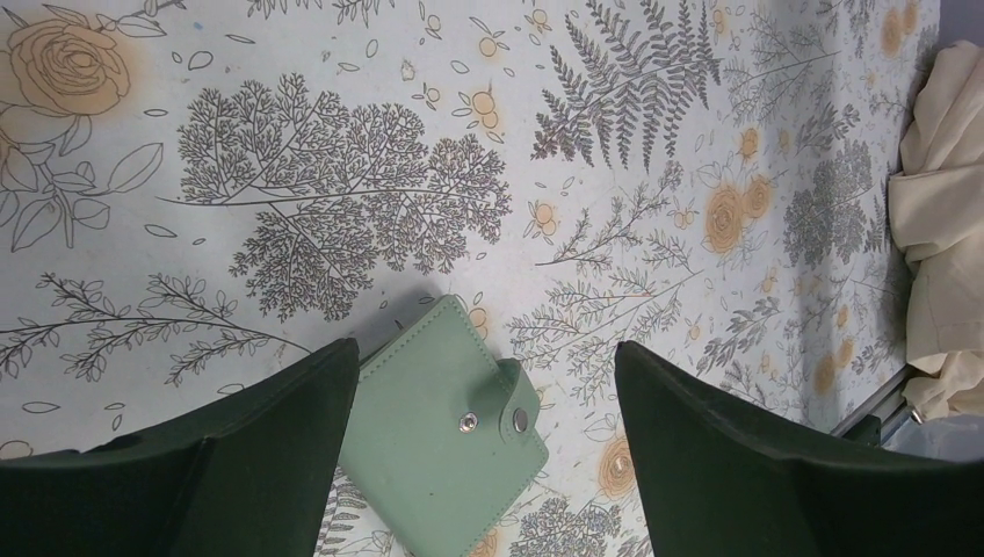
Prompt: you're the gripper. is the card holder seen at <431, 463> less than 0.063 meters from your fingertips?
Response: no

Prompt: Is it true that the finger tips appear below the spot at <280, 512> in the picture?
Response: no

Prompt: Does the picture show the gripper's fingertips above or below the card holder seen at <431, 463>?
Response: above

